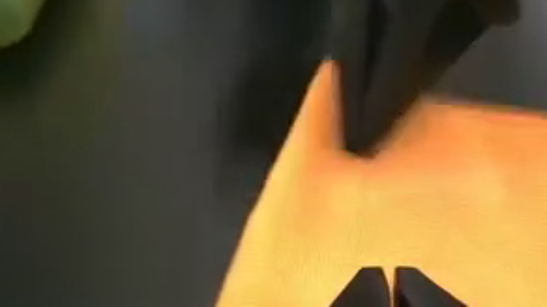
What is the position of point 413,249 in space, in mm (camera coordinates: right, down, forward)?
(44, 31, 187)

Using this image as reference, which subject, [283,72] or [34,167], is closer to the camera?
[34,167]

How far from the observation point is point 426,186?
20.6cm

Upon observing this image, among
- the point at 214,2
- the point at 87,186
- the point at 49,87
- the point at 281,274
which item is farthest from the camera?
the point at 214,2

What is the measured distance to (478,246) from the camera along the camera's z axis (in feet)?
0.62

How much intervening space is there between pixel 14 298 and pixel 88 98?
0.10 m

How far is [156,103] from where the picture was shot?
256 mm

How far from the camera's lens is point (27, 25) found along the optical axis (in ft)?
0.97

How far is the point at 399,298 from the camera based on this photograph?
0.295 ft

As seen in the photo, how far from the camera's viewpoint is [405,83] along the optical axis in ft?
0.66

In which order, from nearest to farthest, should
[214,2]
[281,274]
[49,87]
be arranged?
[281,274] → [49,87] → [214,2]

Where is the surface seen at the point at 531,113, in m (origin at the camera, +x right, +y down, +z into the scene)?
(0.106, -0.017, 0.242)

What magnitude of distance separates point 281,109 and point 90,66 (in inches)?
3.53

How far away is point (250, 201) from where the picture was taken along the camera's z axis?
8.31 inches

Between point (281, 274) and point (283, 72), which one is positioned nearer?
point (281, 274)

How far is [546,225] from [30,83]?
21.3 centimetres

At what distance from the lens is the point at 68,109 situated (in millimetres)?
254

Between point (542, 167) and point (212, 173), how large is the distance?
120mm

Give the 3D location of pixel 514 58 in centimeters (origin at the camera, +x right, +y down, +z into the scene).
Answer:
(11.2, -4.4, 27.5)

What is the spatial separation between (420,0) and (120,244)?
4.91 inches

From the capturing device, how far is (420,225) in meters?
0.20

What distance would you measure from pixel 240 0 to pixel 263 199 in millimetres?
150
